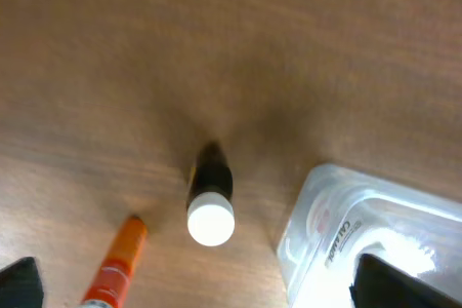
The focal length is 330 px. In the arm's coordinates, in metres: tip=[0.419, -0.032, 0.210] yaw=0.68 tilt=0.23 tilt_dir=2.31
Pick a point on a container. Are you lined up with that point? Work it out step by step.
Container: pixel (451, 243)
Where the gripper would land: (202, 137)
Offset right in the image ≈ 0.251 m
Offset up in the image ≈ -0.103 m
Image right, in the arm's axes = (cos(yaw), sin(yaw)) = (cos(0.68), sin(0.68)) = (0.778, 0.629)
Image up, in the arm's axes = (-sin(yaw), cos(yaw)) = (-0.629, 0.778)
Move = offset right * image right + offset up * image up = 0.251 * (0.778, 0.629) + (-0.103) * (-0.629, 0.778) = (0.260, 0.078) m
New position = tip + move = (0.419, -0.032) + (0.260, 0.078) = (0.679, 0.046) m
Distance to move = sqrt(0.260^2 + 0.078^2) = 0.271 m
Lined up (within 0.02 m)? 0.271 >= 0.02, so no
